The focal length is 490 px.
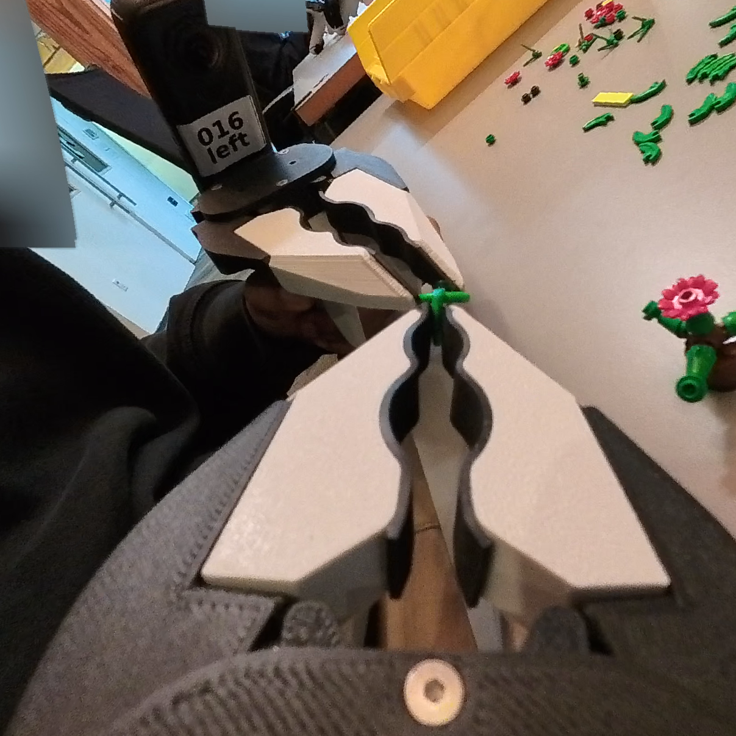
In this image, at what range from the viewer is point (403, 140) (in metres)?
0.530

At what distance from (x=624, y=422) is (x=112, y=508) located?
0.220m

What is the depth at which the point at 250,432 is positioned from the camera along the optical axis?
0.092 m

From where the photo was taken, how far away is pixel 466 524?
2.83 inches

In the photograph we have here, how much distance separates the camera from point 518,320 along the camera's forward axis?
0.224 m

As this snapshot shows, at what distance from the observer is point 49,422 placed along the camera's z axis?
0.798ft

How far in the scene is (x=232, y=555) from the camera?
7.1 cm

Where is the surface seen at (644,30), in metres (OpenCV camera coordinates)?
(0.185, -0.227, 0.297)

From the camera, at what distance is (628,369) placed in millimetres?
165

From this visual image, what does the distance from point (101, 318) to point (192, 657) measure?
292 millimetres

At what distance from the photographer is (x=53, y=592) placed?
0.195m

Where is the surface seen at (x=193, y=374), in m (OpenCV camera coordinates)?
(-0.118, 0.003, 0.366)

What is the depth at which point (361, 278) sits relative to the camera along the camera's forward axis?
0.171 meters

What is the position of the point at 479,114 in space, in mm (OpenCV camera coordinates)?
(101, -226, 418)
